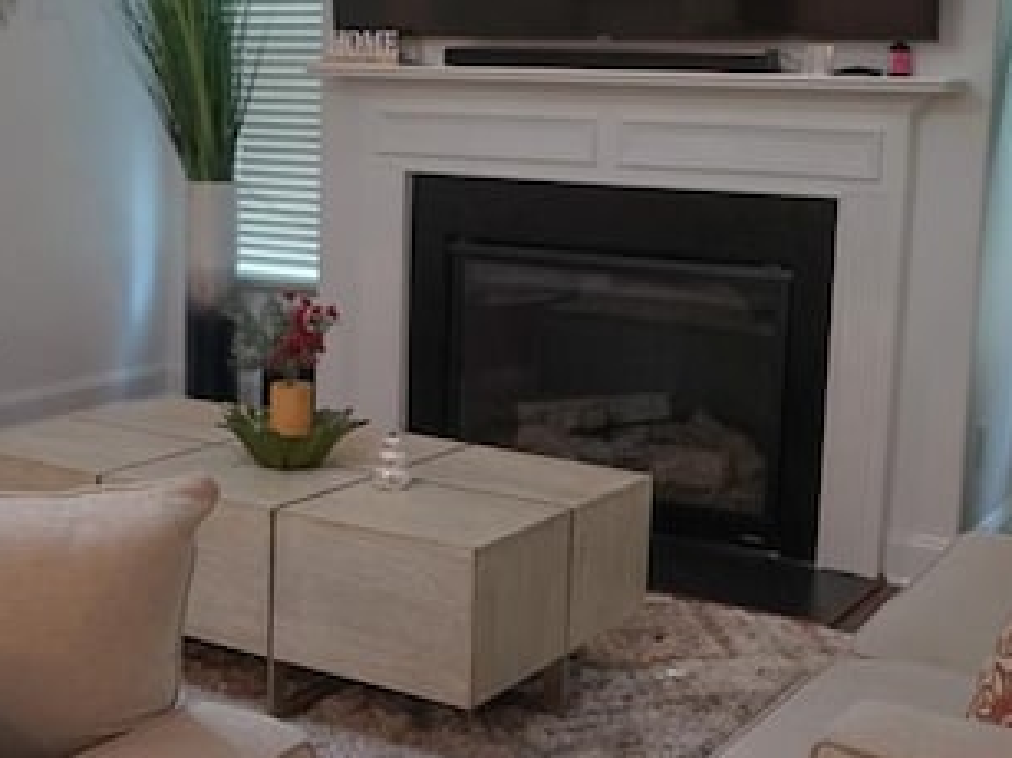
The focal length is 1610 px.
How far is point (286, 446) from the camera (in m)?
3.45
